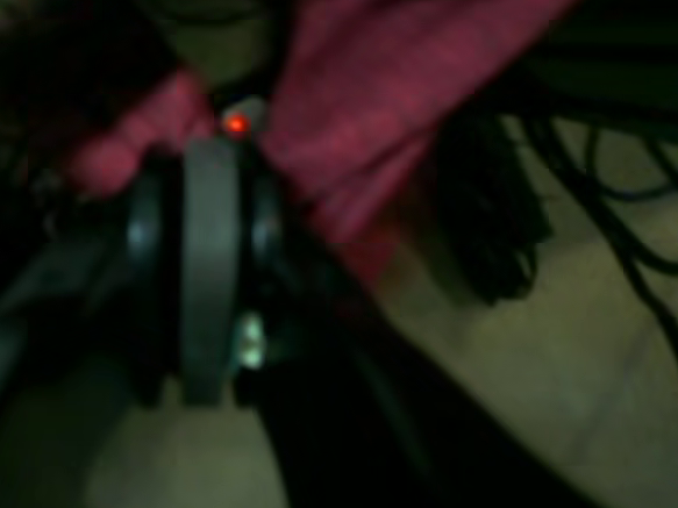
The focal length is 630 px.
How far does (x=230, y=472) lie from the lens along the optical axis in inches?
38.77

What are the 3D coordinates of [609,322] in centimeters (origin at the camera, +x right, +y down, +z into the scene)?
(36.0, 9.2, 98.9)

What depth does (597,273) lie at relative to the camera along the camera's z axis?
0.961 m

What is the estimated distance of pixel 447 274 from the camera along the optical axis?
35.97 inches

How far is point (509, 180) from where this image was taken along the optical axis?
2.667 ft

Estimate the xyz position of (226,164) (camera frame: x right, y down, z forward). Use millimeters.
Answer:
(-19, -15, 104)

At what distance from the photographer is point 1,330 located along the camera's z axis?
0.226 ft

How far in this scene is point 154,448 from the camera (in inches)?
37.19

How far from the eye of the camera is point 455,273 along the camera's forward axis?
3.004 ft

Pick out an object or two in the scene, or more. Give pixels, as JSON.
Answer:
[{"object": "t-shirt", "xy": [421, 30]}]

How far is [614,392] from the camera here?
1026 mm

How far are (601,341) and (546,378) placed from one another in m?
0.091
